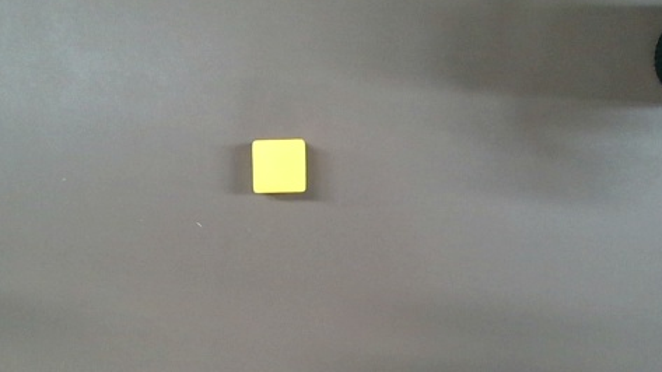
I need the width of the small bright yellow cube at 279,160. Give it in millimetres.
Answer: The small bright yellow cube at 279,160: about 50 millimetres.
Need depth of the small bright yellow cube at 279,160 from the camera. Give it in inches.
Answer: That's 20.1 inches.
